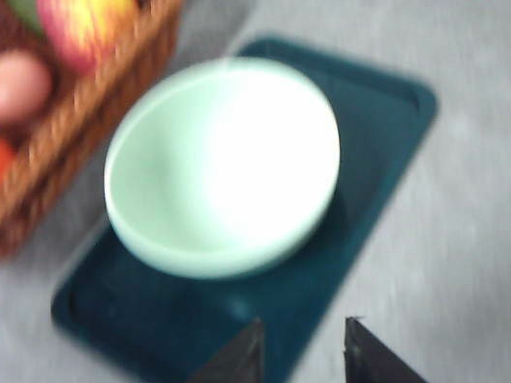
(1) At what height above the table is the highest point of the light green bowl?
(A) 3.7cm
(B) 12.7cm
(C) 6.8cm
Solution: C
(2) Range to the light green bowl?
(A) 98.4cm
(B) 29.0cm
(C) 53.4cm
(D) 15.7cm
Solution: B
